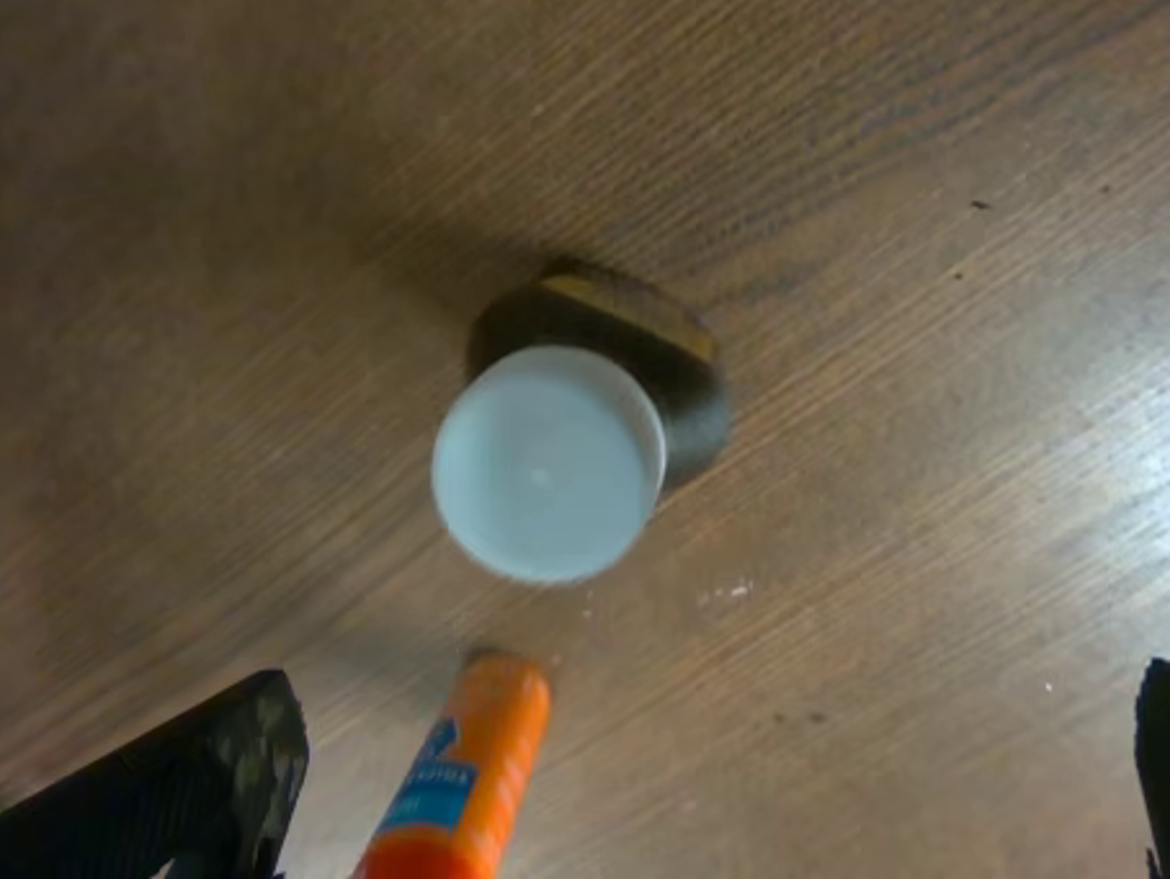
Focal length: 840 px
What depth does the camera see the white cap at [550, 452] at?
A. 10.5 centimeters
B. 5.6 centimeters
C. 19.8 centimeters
A
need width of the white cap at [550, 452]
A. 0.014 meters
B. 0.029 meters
B
